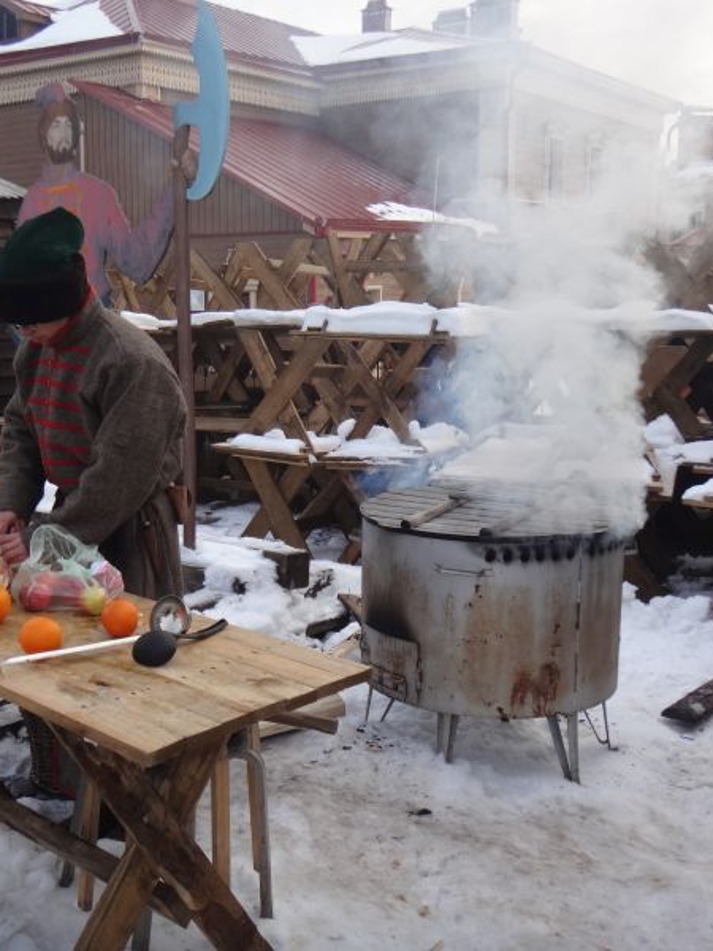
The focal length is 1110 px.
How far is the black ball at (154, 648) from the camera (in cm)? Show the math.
Endpoints: (131, 648), (176, 648)
Actual size ≈ 10.8 cm
Size in the image = 176 - 131 = 45 px
Distance from the camera = focal length * actual size / size in the image = 1110 * 10.8 / 45 = 266.4 cm
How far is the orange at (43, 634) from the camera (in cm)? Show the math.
Endpoints: (18, 634), (63, 634)
Actual size ≈ 11.2 cm
Size in the image = 63 - 18 = 45 px
Distance from the camera = focal length * actual size / size in the image = 1110 * 11.2 / 45 = 276.3 cm
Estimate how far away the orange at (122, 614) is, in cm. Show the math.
Endpoints: (120, 597), (120, 638)
Actual size ≈ 10.6 cm
Size in the image = 638 - 597 = 41 px
Distance from the camera = focal length * actual size / size in the image = 1110 * 10.6 / 41 = 287.0 cm
